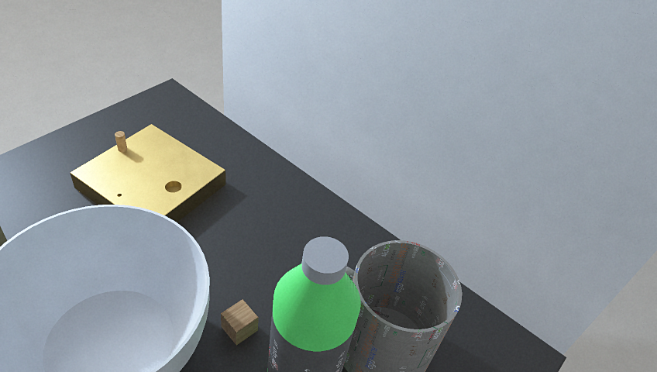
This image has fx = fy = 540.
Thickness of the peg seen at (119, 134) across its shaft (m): 0.010
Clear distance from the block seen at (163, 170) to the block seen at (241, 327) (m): 0.125
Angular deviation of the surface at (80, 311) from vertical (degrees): 90
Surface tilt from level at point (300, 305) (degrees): 62
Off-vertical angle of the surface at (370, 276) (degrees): 0
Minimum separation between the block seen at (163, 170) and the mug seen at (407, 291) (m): 0.185
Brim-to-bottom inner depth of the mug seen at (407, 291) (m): 0.102
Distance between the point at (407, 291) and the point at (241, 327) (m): 0.156
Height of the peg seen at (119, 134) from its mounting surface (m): 0.022
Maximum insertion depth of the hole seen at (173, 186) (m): 0.008
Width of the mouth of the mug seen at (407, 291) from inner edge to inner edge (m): 0.082
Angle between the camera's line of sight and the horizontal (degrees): 45
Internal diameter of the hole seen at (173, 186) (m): 0.018
